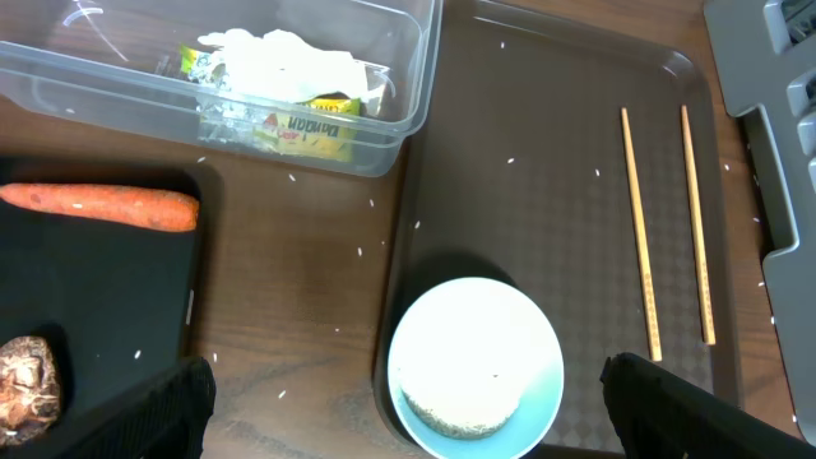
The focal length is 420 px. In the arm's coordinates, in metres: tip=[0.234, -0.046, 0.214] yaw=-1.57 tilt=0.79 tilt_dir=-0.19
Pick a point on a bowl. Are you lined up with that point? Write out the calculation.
Bowl: pixel (474, 332)
Spot straight below the gripper: (351, 367)
Error right in the image: about 0.089 m
Error up in the image: about 0.025 m
Image right, in the arm's axes = (cos(yaw), sin(yaw)) = (cos(-1.57), sin(-1.57)) = (0.001, -1.000)
Image up, in the arm's axes = (-sin(yaw), cos(yaw)) = (1.000, 0.001)
Move = error right * image right + error up * image up = 0.089 * (0.001, -1.000) + 0.025 * (1.000, 0.001) = (0.025, -0.089) m
Target = tip + move = (0.234, -0.046) + (0.025, -0.089) = (0.259, -0.135) m
Length of the move = sqrt(0.025^2 + (-0.089)^2) = 0.092 m
Lined up (within 0.02 m)? 0.092 >= 0.02, so no
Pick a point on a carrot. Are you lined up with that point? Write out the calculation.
Carrot: pixel (157, 209)
Spot straight below the gripper: (351, 367)
Error right in the image: about -0.138 m
Error up in the image: about 0.101 m
Image right, in the arm's axes = (cos(yaw), sin(yaw)) = (cos(-1.57), sin(-1.57)) = (0.001, -1.000)
Image up, in the arm's axes = (-sin(yaw), cos(yaw)) = (1.000, 0.001)
Move = error right * image right + error up * image up = -0.138 * (0.001, -1.000) + 0.101 * (1.000, 0.001) = (0.101, 0.138) m
Target = tip + move = (0.234, -0.046) + (0.101, 0.138) = (0.335, 0.092) m
Length of the move = sqrt(0.101^2 + 0.138^2) = 0.171 m
Lined up (within 0.02 m)? 0.171 >= 0.02, so no
